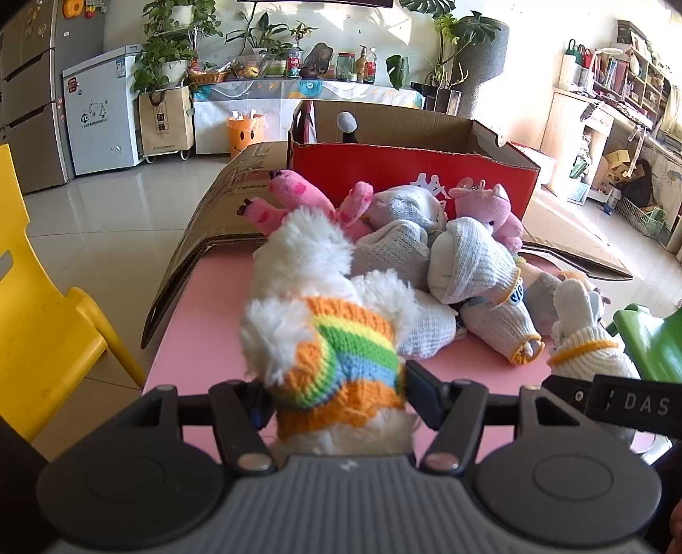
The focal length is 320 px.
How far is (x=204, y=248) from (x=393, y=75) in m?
1.461

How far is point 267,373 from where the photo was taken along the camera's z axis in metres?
0.090

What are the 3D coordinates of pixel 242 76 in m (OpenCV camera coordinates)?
(-0.549, -1.132, 1.301)

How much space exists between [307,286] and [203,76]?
67.71 inches

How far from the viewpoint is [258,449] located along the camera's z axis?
0.063 metres

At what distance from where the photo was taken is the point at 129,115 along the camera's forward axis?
3.839ft

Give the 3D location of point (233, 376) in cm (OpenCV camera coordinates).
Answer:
(-10.5, 7.6, 27.0)

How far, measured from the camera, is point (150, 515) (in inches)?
1.48

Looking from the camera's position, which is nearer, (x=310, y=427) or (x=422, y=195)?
(x=310, y=427)

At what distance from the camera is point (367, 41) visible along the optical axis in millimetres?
1395

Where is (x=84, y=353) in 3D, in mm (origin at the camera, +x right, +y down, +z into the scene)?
(-283, 64, 249)

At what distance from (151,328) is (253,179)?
0.323 metres

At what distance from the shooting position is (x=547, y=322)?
0.995 ft

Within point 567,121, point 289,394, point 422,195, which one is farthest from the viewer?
point 567,121

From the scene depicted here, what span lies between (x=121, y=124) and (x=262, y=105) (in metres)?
0.795

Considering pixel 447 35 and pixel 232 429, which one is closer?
pixel 232 429

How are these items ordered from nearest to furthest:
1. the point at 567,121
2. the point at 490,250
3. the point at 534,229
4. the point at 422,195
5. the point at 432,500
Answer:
the point at 432,500 < the point at 490,250 < the point at 422,195 < the point at 534,229 < the point at 567,121

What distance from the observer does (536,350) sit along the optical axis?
289 millimetres

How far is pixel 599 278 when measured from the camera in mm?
495

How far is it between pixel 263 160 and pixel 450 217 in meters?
0.377

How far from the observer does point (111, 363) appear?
51.5cm

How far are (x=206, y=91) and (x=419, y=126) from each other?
1.365 metres
